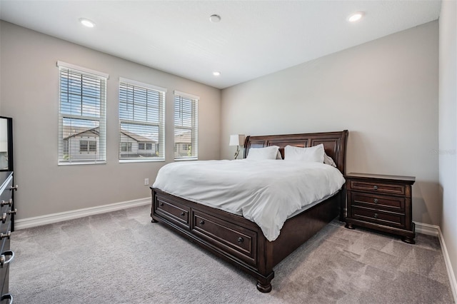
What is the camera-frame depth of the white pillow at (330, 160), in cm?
316.0
